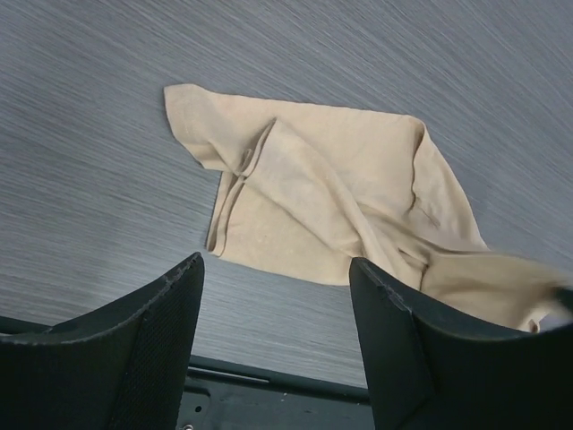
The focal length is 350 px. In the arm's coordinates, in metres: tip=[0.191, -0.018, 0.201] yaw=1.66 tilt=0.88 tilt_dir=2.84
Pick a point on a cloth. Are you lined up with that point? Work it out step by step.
Cloth: at (325, 185)
Going straight down, the gripper lands at: (194, 220)
Offset right in the picture ≈ 0.137 m
Offset up in the picture ≈ 0.032 m
Picture right, in the arm's axes = (cos(yaw), sin(yaw)) = (cos(1.66), sin(1.66)) = (-0.089, 0.996)
Picture up, in the arm's axes = (-sin(yaw), cos(yaw)) = (-0.996, -0.089)
Move = offset right * picture right + offset up * picture up = 0.137 * (-0.089, 0.996) + 0.032 * (-0.996, -0.089) = (-0.044, 0.134) m
Target = tip + move = (0.191, -0.018) + (-0.044, 0.134) = (0.147, 0.116) m
Length of the move = sqrt((-0.044)^2 + 0.134^2) = 0.141 m
Lined up (within 0.02 m)? 0.141 >= 0.02, so no
